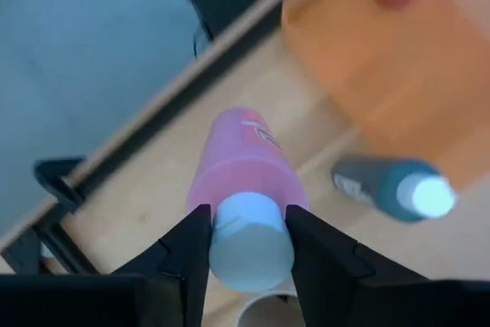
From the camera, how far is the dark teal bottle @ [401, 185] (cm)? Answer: Looks like 20.9 cm.
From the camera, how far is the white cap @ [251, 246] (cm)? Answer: Looks like 8.9 cm.
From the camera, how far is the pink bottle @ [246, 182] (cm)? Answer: Looks like 11.4 cm.
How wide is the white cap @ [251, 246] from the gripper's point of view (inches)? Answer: The white cap @ [251, 246]: about 1.0 in.
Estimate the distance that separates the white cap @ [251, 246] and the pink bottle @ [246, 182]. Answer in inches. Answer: Close to 1.2 in.
